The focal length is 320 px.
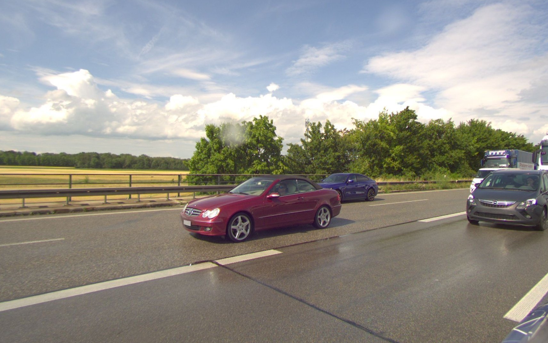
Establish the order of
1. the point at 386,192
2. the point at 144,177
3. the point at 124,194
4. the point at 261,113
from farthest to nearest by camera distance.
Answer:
1. the point at 261,113
2. the point at 386,192
3. the point at 144,177
4. the point at 124,194

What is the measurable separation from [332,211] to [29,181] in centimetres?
1145

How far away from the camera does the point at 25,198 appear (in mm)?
11742

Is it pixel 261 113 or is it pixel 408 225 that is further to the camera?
pixel 261 113

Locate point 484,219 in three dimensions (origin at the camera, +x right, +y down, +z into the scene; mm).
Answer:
(6040, 1315, 9260)

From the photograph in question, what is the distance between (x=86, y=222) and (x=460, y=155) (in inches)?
1905

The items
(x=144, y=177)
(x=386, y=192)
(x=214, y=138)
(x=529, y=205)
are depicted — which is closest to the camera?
(x=529, y=205)

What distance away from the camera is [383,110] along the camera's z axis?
36.5 metres

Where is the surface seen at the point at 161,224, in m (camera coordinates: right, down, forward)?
(-3.01, 1.37, 8.48)

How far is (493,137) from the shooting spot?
1963 inches

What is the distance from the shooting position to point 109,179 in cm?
1376

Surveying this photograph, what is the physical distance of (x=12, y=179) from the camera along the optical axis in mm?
11684

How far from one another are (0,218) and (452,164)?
48860mm

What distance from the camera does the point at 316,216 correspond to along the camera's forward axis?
834 cm

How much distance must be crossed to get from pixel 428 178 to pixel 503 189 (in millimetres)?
29597

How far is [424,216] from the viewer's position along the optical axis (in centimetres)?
1084

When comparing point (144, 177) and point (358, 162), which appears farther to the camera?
point (358, 162)

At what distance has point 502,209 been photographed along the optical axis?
8876 mm

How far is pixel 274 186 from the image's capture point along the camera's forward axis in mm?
7548

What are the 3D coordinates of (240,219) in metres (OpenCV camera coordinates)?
(-0.71, 0.98, 6.76)

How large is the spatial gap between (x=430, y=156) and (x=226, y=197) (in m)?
42.3

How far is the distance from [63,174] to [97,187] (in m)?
1.67

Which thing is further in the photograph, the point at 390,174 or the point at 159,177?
the point at 390,174
